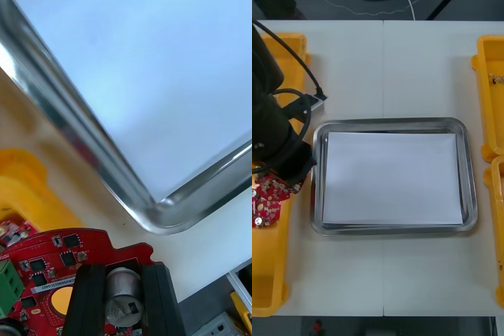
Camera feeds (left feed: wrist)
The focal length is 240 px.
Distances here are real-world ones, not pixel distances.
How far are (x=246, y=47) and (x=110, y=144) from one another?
0.471ft

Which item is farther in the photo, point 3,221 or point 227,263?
point 227,263

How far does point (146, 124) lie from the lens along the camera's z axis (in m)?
0.213

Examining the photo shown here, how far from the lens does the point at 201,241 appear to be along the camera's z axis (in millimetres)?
297

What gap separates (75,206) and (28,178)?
0.181 feet

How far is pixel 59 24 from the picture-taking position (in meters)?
0.167

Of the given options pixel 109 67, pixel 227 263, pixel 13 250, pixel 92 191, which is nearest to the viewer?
pixel 13 250

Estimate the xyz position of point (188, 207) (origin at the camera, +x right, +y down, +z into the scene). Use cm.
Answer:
(6.1, 3.9, 24.0)

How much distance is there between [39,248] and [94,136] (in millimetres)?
110

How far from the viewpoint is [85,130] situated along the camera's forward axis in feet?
0.634

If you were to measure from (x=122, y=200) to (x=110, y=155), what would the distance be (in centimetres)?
4.0

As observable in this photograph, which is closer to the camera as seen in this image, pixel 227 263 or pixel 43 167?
pixel 43 167

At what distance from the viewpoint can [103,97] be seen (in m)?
0.195

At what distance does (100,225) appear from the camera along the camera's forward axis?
0.835ft

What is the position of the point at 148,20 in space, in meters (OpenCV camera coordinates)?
(0.018, -0.112, 0.178)

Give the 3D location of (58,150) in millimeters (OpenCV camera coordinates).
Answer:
(-59, -15, 211)

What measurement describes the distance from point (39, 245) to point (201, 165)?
18.0cm

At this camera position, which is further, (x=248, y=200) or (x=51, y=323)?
(x=248, y=200)

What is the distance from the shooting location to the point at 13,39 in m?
0.153

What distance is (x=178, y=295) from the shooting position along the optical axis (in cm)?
33.5

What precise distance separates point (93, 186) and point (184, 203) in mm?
91

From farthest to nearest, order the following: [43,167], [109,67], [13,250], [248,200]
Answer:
1. [248,200]
2. [43,167]
3. [109,67]
4. [13,250]

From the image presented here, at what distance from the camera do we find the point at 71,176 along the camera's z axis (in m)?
0.224
